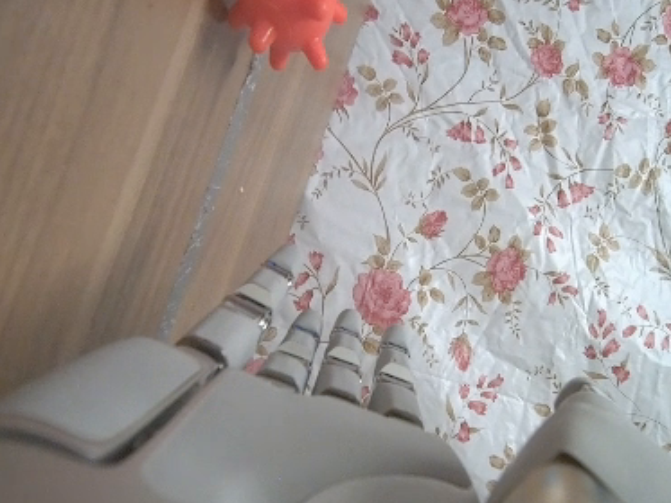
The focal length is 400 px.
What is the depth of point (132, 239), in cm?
19.1
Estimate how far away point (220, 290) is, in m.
0.33
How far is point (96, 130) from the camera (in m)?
0.15
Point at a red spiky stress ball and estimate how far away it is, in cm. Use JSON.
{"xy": [286, 6], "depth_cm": 18.4}
